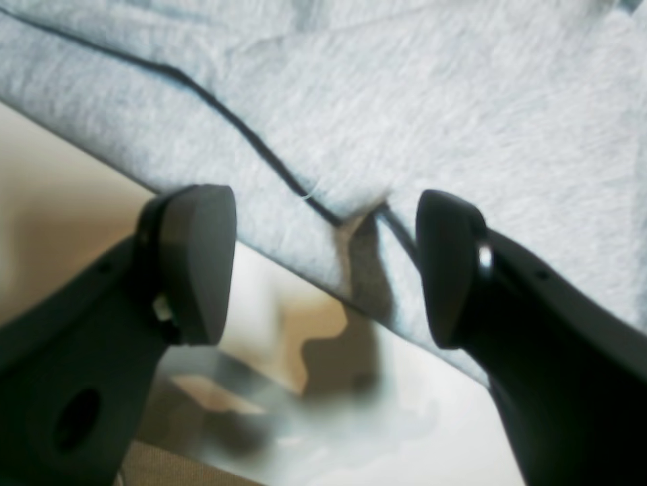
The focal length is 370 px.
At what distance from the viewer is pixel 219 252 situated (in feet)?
0.293

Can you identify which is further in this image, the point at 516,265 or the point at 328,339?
the point at 328,339

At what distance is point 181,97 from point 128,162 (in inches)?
0.97

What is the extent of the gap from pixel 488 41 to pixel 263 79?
0.072 metres

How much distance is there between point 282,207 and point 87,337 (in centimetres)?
6.6

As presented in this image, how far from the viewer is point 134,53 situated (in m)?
0.104

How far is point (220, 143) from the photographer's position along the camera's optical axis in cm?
11.2

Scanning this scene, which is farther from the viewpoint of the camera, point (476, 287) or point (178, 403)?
point (178, 403)

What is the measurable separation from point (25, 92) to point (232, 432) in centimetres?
11.9

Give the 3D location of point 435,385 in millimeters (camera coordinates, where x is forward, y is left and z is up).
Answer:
(131, -40, -50)

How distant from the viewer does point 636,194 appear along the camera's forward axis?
0.128 m

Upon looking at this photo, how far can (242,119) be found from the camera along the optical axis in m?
0.109

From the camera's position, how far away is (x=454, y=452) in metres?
0.135

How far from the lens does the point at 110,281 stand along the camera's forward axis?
0.226ft

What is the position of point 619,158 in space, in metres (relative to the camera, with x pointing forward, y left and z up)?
(0.126, -0.101, 0.029)

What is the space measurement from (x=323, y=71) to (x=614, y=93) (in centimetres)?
10.0

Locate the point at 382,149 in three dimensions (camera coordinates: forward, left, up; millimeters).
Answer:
(115, -18, 29)

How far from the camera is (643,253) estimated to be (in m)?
0.130

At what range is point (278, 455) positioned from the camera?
123 mm

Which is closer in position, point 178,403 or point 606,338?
point 606,338

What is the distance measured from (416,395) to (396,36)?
118 millimetres
